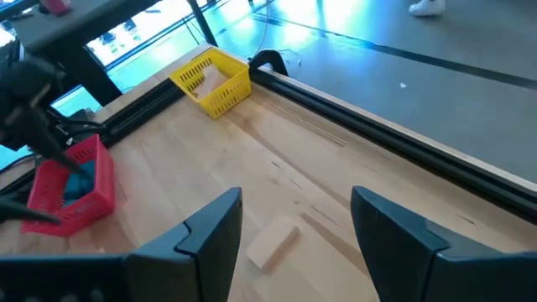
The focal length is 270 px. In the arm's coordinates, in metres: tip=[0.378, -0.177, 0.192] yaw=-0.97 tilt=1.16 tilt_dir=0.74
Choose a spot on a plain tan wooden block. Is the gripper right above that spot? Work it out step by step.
Plain tan wooden block: at (278, 235)
Going straight down, the gripper lands: below the image
Gap right in the image ≈ -0.062 m
Gap up in the image ≈ 0.084 m
Image right, in the arm's axes = (cos(yaw), sin(yaw)) = (cos(-0.97), sin(-0.97)) = (0.565, -0.825)
Image up, in the arm's axes = (-sin(yaw), cos(yaw)) = (0.825, 0.565)
Move = gap right · image right + gap up · image up = -0.062 · (0.565, -0.825) + 0.084 · (0.825, 0.565) = (0.034, 0.099) m
Goal = tip + move = (0.378, -0.177) + (0.034, 0.099) = (0.412, -0.078) m
Length of the move = √(0.034² + 0.099²) = 0.105 m
Lined up (within 0.02 m)? 0.105 ≥ 0.02, so no
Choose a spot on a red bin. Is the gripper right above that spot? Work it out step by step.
Red bin: at (79, 214)
Going straight down, the gripper lands: below the image
Gap right in the image ≈ -0.365 m
Gap up in the image ≈ 0.151 m
Image right, in the arm's axes = (cos(yaw), sin(yaw)) = (cos(-0.97), sin(-0.97)) = (0.565, -0.825)
Image up, in the arm's axes = (-sin(yaw), cos(yaw)) = (0.825, 0.565)
Move = gap right · image right + gap up · image up = -0.365 · (0.565, -0.825) + 0.151 · (0.825, 0.565) = (-0.082, 0.386) m
Goal = tip + move = (0.378, -0.177) + (-0.082, 0.386) = (0.296, 0.209) m
Length of the move = √((-0.082)² + 0.386²) = 0.395 m
Lined up (within 0.02 m)? 0.395 ≥ 0.02, so no
